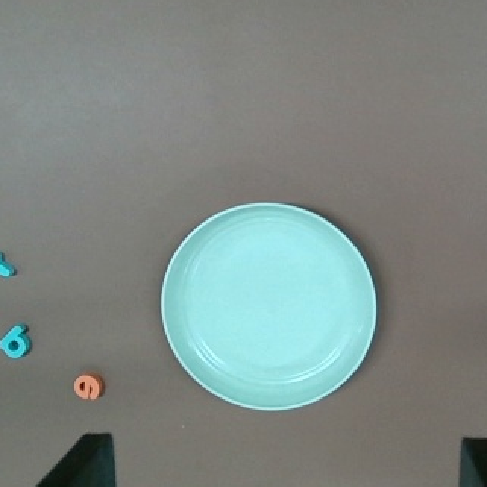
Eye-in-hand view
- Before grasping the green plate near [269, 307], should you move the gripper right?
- Nope
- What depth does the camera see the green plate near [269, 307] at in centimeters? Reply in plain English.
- From the viewpoint of this photo, the green plate near [269, 307] is 56.1 centimetres away.
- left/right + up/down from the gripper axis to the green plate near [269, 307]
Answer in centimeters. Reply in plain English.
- The sideways and vertical offset from the gripper's axis to the green plate near [269, 307] is 4.5 centimetres to the left and 5.3 centimetres down.
